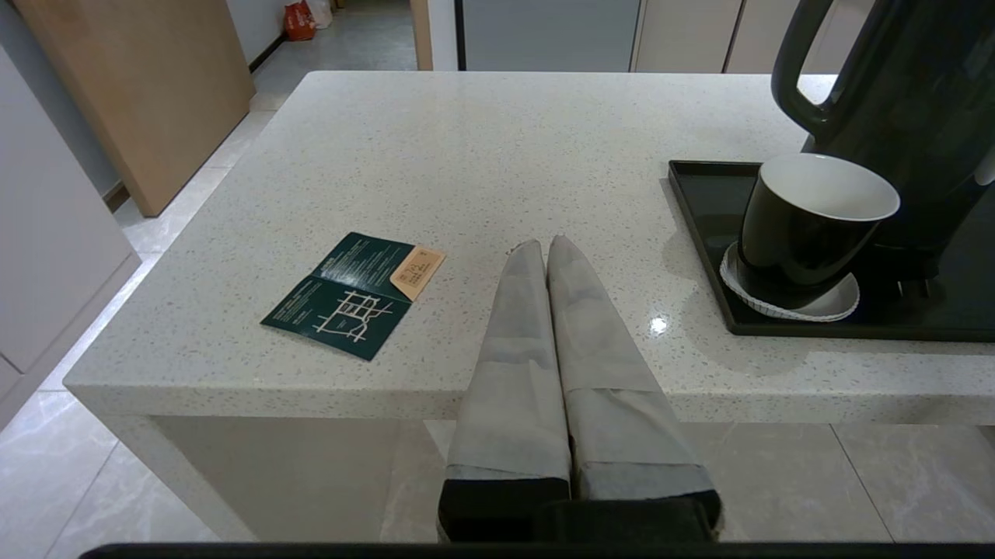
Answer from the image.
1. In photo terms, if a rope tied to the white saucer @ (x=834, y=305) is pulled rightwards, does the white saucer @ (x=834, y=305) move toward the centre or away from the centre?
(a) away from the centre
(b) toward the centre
a
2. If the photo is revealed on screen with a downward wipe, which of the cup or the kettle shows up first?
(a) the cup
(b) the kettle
b
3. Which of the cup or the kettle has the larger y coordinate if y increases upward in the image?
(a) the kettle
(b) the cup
a
